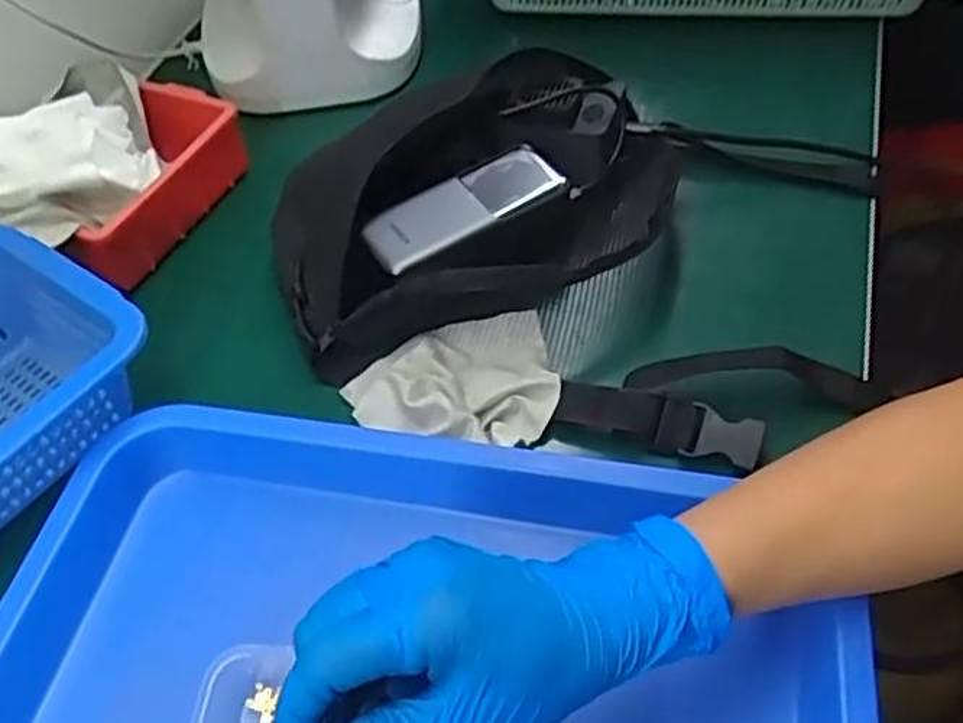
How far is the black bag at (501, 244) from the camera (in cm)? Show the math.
Endpoints: (295, 327), (874, 395)
Real span: about 35.6 cm
Apparent span = sqrt((874 - 295)^2 + (395 - 327)^2) = 583 px
Focal length: about 870 px
Distance = focal length * real span / apparent span = 870 * 35.6 / 583 = 53.1 cm
